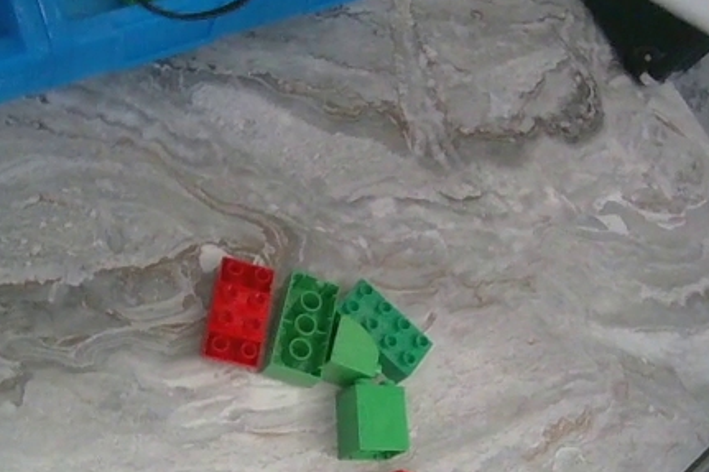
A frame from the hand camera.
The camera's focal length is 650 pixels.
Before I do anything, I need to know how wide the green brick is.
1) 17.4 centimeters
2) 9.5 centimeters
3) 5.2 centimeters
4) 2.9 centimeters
4) 2.9 centimeters
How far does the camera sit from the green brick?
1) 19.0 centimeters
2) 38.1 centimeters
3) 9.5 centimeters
2) 38.1 centimeters
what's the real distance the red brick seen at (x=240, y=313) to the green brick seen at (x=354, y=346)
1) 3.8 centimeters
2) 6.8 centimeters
2) 6.8 centimeters
